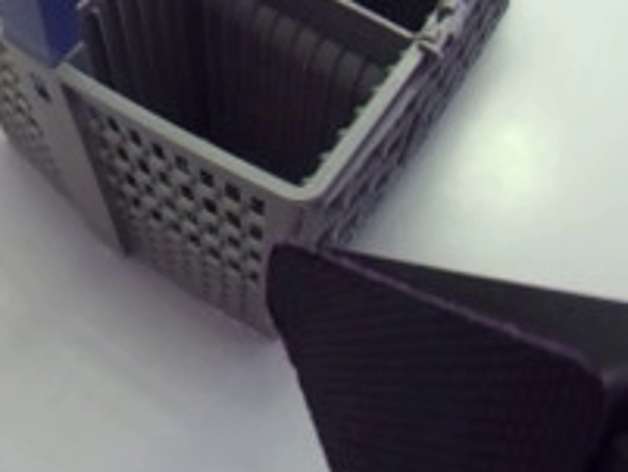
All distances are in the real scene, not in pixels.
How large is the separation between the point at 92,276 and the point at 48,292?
1.7 centimetres

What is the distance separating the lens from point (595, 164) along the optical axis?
11.49 inches

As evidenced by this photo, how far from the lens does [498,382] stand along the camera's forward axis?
67mm

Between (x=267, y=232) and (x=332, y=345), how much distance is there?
0.246 ft

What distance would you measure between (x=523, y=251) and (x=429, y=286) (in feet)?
0.670

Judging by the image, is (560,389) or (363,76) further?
(363,76)

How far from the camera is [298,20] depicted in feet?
0.633

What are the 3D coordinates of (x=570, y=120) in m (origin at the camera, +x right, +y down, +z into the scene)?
(0.116, -0.044, 0.300)

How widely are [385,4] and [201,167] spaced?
4.41 inches

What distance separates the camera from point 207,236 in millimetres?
194

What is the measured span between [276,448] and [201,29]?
0.140 meters

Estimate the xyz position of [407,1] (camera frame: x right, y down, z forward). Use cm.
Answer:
(3.4, -7.5, 22.9)

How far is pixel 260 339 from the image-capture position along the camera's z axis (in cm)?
24.9

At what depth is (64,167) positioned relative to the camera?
222 mm

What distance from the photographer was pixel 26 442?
0.225m

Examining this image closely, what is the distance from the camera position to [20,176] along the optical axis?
10.43 inches

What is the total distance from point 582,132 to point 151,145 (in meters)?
0.209

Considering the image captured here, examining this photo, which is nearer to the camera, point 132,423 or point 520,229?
point 132,423

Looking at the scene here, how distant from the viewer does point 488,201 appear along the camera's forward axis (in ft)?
0.918

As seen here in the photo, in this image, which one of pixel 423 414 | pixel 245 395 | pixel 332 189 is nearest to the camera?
pixel 423 414

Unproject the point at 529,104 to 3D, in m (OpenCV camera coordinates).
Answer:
(0.097, -0.052, 0.301)

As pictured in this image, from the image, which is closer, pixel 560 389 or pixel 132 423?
pixel 560 389

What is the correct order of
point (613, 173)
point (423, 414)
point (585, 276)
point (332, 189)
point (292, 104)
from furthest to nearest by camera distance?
1. point (613, 173)
2. point (585, 276)
3. point (292, 104)
4. point (332, 189)
5. point (423, 414)
